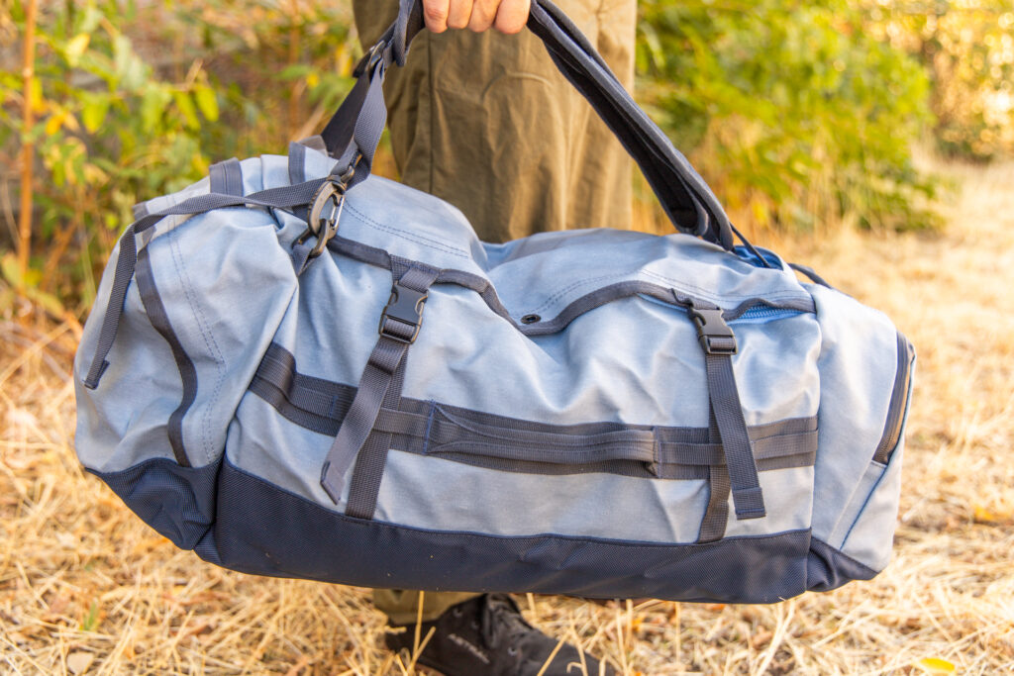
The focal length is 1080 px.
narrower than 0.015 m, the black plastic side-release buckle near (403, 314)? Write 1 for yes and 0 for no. 0
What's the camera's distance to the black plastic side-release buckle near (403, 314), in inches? 33.5
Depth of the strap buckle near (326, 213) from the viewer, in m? 0.905
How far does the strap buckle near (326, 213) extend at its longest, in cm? 8.4
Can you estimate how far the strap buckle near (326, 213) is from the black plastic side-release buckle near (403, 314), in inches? 4.9
